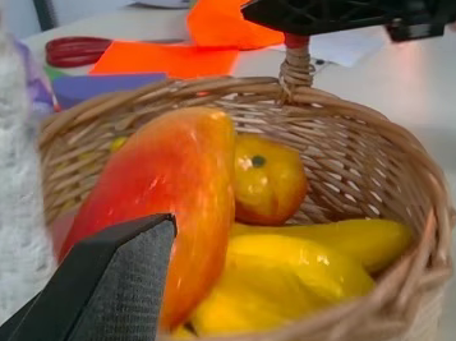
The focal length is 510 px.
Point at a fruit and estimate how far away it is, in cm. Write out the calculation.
Pixel: (173, 167)
Endpoints: (107, 164), (227, 242)
Span in pixels = √((227 − 107)² + (242 − 164)²) = 143 px
Actual span ≈ 5.7 cm
Depth = focal length × actual span / span in pixels = 510 × 5.7 / 143 = 20.3 cm
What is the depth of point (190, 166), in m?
0.189
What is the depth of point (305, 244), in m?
0.233
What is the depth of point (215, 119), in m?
0.217
